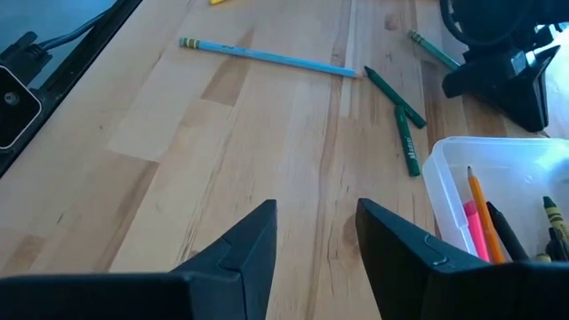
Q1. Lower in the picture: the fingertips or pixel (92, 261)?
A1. Pixel (92, 261).

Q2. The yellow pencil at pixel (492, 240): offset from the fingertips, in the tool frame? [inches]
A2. Right 5.7 in, down 3.1 in and forward 3.5 in.

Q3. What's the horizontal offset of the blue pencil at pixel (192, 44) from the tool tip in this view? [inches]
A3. Left 4.2 in.

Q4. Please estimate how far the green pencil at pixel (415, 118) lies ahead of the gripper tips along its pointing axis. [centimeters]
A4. 17.9 cm.

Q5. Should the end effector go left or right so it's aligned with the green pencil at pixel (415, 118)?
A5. Right.

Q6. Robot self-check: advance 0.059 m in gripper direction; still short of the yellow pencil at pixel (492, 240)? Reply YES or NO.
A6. YES.

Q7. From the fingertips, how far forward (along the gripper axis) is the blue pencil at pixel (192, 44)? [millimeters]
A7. 207 mm.

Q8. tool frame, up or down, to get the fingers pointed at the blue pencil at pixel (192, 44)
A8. Up.

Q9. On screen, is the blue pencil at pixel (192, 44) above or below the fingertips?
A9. Above.

